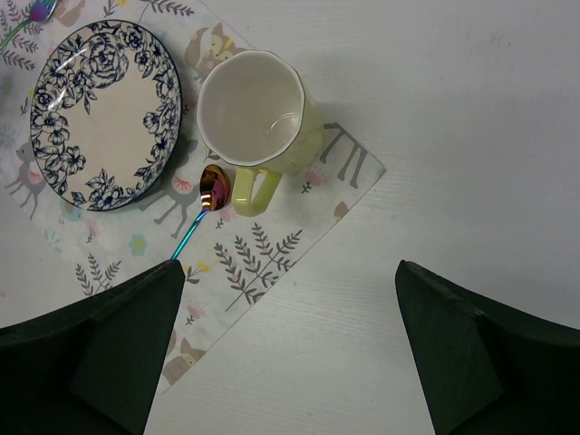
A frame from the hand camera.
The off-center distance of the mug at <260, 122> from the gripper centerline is 0.025 m to the left.
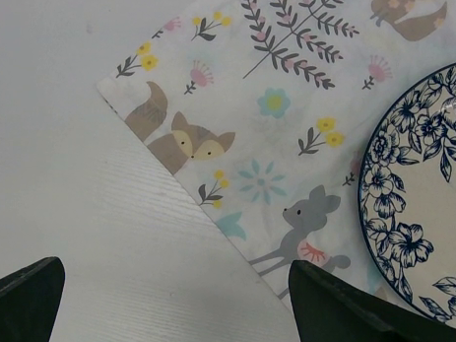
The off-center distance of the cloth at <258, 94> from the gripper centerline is 0.062 m to the right.
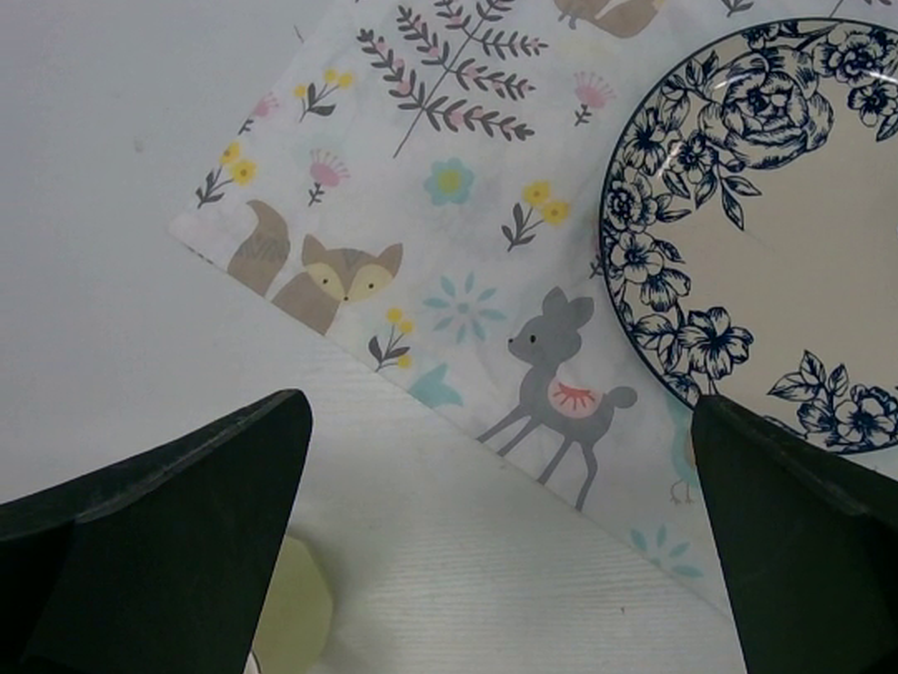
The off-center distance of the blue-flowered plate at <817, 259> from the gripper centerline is 0.152 m to the right.
